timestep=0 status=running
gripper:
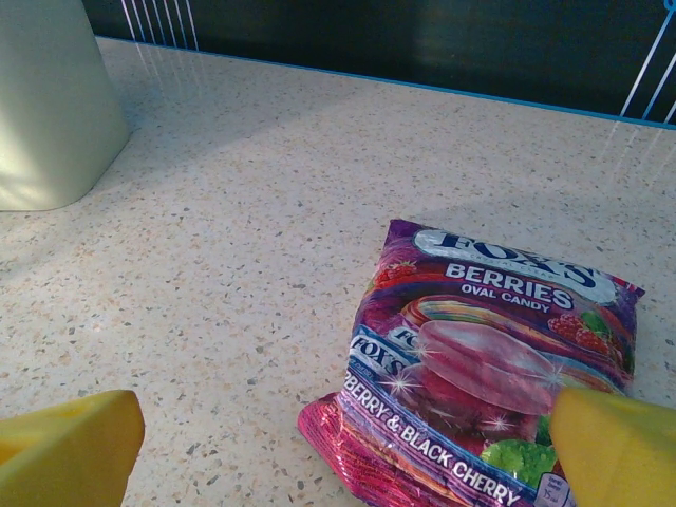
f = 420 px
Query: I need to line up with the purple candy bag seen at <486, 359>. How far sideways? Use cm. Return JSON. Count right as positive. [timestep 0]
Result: {"right_cm": 5.2}
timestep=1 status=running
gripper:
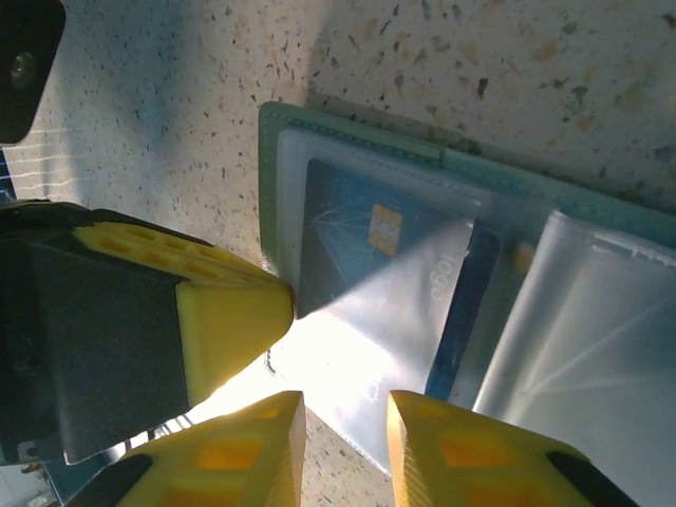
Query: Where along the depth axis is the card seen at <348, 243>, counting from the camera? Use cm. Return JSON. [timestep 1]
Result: {"result_cm": 10.6}
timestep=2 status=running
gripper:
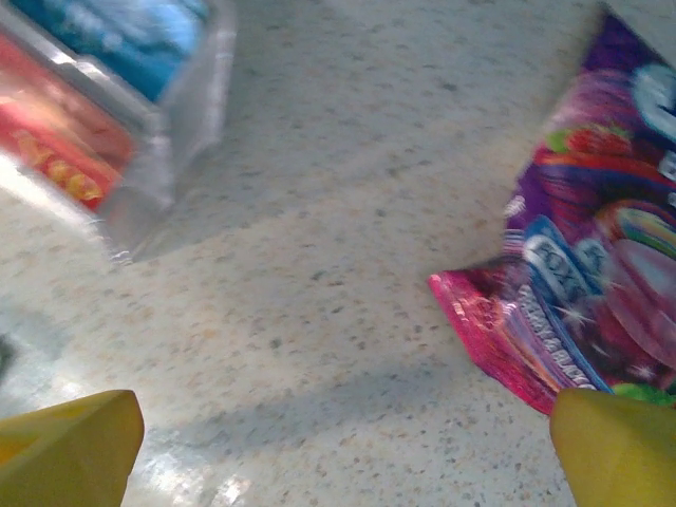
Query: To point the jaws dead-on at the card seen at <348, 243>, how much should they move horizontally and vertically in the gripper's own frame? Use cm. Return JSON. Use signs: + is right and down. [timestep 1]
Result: {"right_cm": 0.1, "down_cm": -2.9}
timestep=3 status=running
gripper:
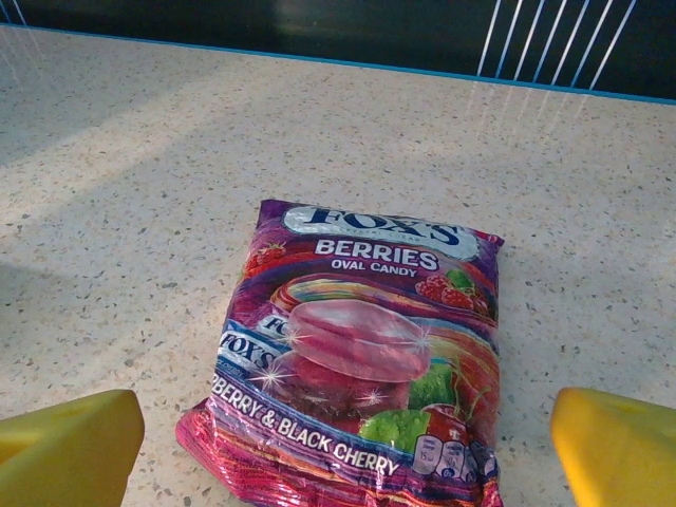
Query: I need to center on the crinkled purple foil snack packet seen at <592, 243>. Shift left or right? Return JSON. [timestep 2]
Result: {"result": "right"}
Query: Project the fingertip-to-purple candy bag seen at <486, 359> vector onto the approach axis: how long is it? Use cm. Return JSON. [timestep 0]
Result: {"result_cm": 5.0}
